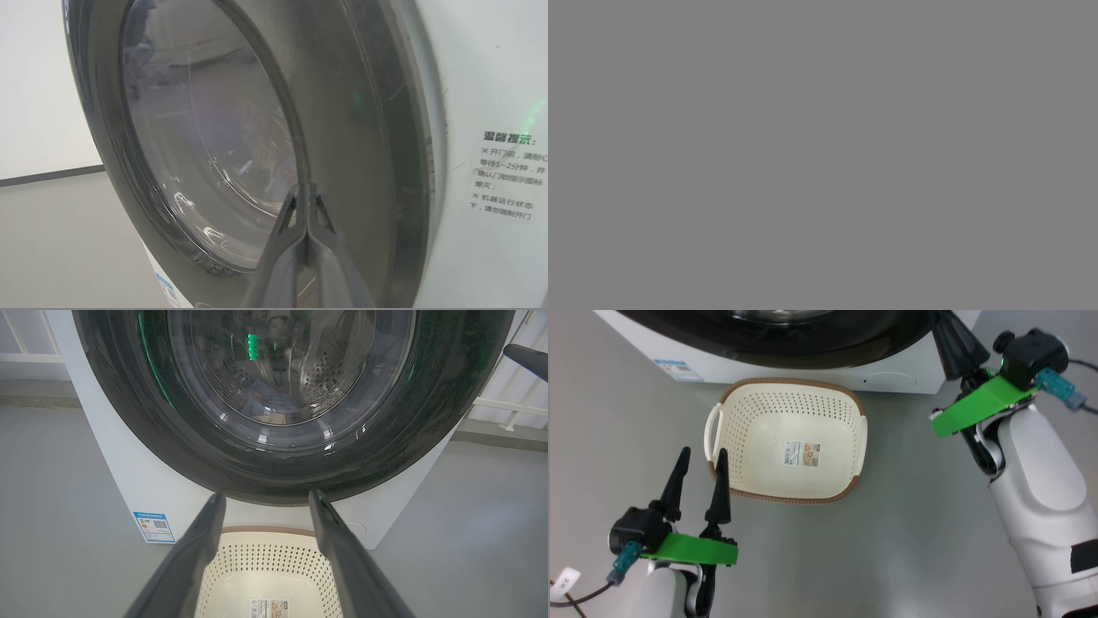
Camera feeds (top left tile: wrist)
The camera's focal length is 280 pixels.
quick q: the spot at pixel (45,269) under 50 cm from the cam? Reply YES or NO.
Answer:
NO
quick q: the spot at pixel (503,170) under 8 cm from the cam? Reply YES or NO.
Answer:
NO
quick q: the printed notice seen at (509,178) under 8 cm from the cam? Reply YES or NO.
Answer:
NO
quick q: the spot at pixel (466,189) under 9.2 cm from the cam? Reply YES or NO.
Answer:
NO
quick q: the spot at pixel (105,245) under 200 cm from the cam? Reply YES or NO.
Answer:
YES
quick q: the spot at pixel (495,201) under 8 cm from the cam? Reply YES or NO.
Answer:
NO
